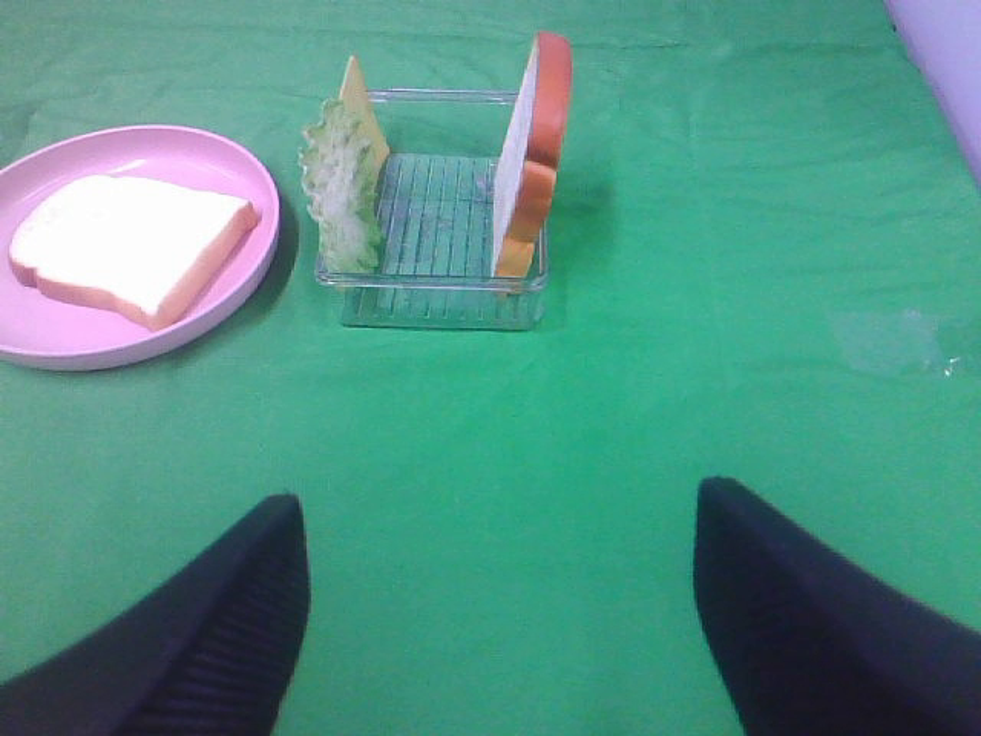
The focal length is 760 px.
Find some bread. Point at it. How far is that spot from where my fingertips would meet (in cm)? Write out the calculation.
Where the fingertips would meet: at (492, 539), depth ≈ 12.0 cm
Bread: at (131, 246), depth ≈ 46.9 cm
Ahead = object depth − fingertip depth = 46.9 − 12.0 = 34.9 cm
Right of the fingertips ≈ -21.9 cm
Down from the fingertips ≈ -8.8 cm
Total distance = √(ahead² + right² + down²) = √(34.9² + (-21.9)² + (-8.8)²) = 42.1 cm
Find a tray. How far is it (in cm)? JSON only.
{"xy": [431, 282], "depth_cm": 43.2}
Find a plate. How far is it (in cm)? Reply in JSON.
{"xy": [46, 333], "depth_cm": 45.2}
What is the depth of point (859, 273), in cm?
49.8
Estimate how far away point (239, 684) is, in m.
0.09
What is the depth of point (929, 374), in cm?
44.5
